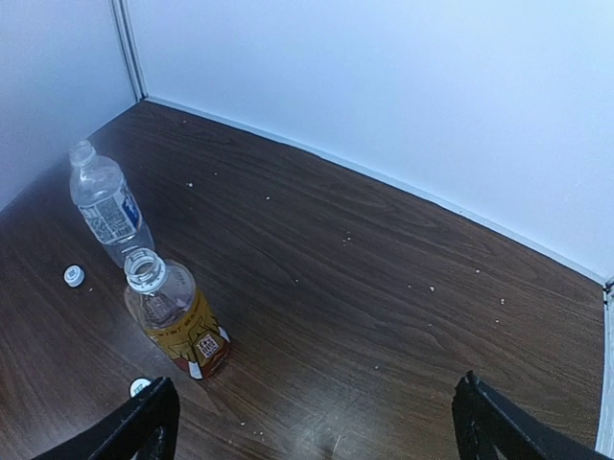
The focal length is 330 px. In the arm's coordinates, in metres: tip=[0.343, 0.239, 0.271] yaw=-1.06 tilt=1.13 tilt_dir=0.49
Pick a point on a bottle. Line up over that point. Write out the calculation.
Bottle: at (106, 201)
Where the gripper would land: (306, 445)
Gap right in the image ≈ -0.228 m
Gap up in the image ≈ 0.213 m
Image right, in the arm's axes = (cos(yaw), sin(yaw)) = (cos(-1.06), sin(-1.06)) = (0.489, -0.872)
Image up, in the arm's axes = (-sin(yaw), cos(yaw)) = (0.872, 0.489)
Move = gap right × image right + gap up × image up = -0.228 × (0.489, -0.872) + 0.213 × (0.872, 0.489) = (0.074, 0.303) m
New position = tip + move = (0.343, 0.239) + (0.074, 0.303) = (0.417, 0.542) m
Length of the move = √(0.074² + 0.303²) = 0.312 m
Lined up before moving (within 0.02 m)? 0.312 ≥ 0.02, so no
